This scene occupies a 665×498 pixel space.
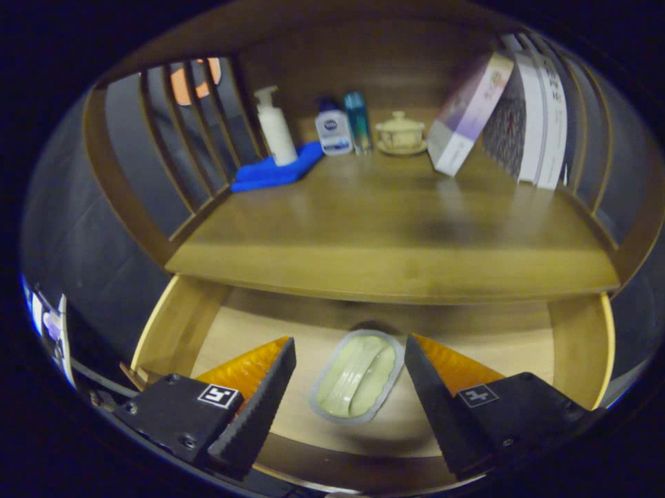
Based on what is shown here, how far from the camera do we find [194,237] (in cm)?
27.7

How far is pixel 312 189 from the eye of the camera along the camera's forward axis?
0.293 meters

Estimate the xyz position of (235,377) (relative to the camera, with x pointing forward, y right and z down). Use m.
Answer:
(0.083, -0.049, 0.071)

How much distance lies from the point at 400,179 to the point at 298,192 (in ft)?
0.452

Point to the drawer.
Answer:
(570, 339)

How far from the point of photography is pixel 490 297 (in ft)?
0.387

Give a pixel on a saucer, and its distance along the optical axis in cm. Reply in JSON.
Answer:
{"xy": [402, 151], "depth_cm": 31.3}

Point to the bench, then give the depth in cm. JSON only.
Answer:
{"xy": [388, 227], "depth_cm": 19.4}

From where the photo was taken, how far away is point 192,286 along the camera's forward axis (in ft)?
0.858

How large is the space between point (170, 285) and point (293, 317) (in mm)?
175

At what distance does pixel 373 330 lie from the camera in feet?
0.757

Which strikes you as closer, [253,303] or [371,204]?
[371,204]

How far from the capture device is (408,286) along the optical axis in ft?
0.470

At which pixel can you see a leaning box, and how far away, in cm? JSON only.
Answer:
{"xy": [467, 115], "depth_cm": 17.3}

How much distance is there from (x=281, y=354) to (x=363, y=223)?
5.81 inches

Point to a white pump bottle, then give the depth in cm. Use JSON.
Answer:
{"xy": [276, 128], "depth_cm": 32.6}

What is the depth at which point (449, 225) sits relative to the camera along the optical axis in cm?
17.9

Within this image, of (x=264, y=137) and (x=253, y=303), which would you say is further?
(x=264, y=137)

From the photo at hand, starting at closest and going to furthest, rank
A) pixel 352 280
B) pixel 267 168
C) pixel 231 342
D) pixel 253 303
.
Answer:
1. pixel 352 280
2. pixel 231 342
3. pixel 253 303
4. pixel 267 168

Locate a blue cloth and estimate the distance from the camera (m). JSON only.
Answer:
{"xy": [276, 171], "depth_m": 0.334}

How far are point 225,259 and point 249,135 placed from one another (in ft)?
1.155

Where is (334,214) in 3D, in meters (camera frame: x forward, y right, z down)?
(0.231, 0.001, -0.041)

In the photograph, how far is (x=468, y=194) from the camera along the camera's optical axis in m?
0.211
